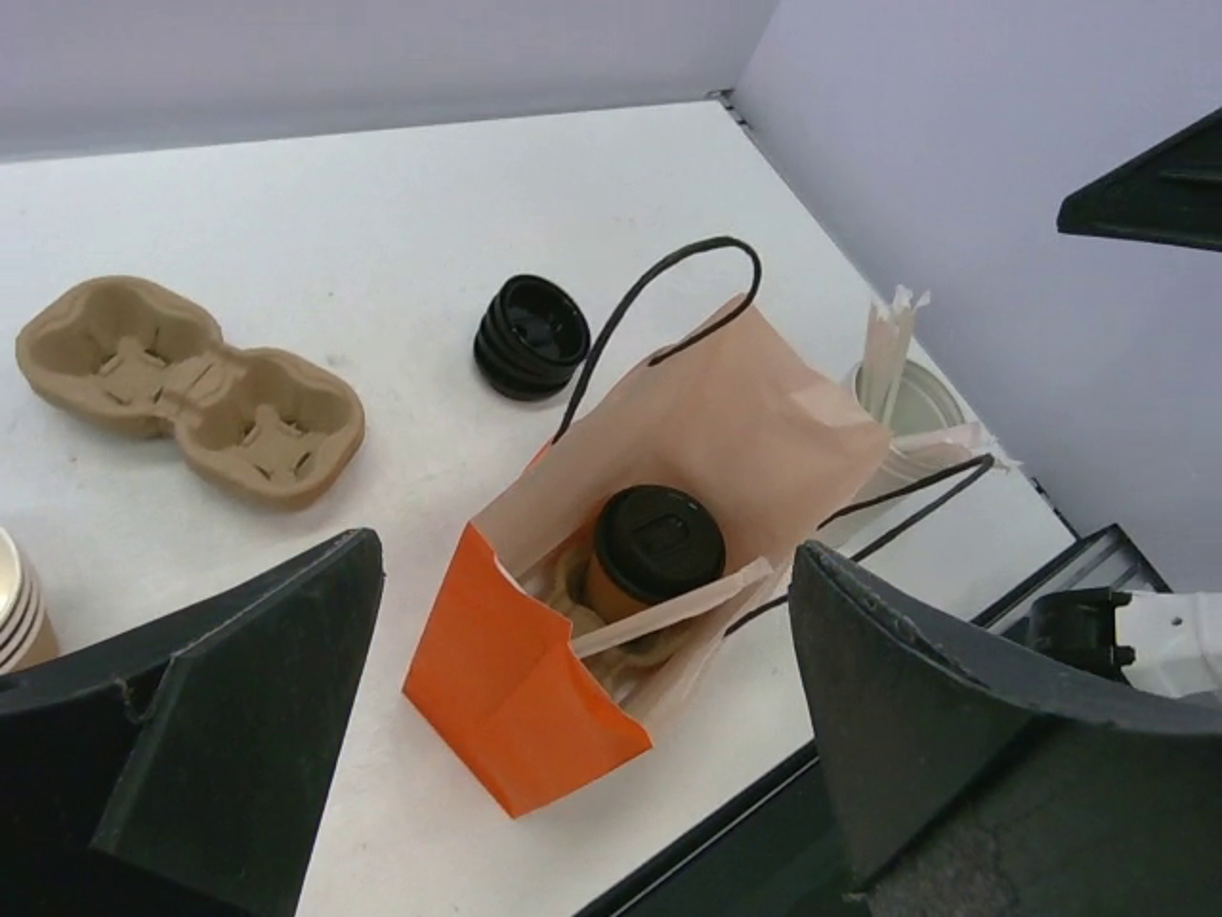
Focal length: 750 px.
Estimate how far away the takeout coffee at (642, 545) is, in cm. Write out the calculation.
Physical size ≈ 8.6 cm
Edge pixels: (589, 568), (710, 518)
Apparent size = √((710 − 589)² + (568 − 518)²) = 131 px
Depth = focal length × physical size / apparent size = 750 × 8.6 / 131 = 49.2 cm
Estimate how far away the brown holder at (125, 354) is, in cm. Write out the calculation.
Physical size ≈ 21.4 cm
Edge pixels: (42, 313), (346, 461)
Apparent size = √((346 − 42)² + (461 − 313)²) = 338 px
Depth = focal length × physical size / apparent size = 750 × 21.4 / 338 = 47.5 cm
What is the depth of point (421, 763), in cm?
48.2
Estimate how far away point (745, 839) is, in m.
0.53
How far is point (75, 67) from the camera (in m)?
0.59
